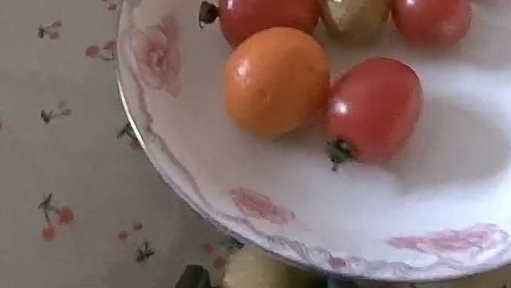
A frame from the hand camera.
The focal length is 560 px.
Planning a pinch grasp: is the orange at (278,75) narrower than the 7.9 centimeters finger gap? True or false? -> true
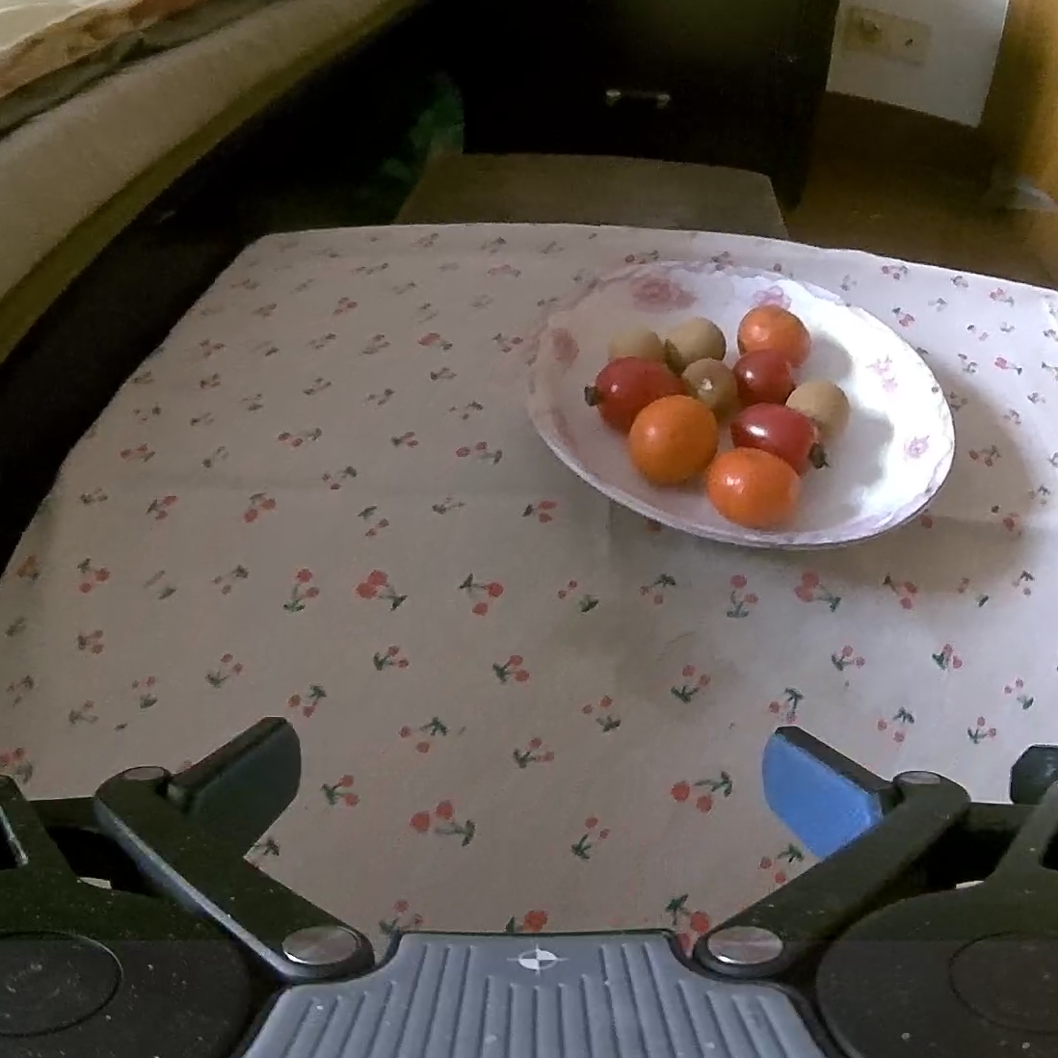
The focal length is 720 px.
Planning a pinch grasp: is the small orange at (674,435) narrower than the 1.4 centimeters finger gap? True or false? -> false
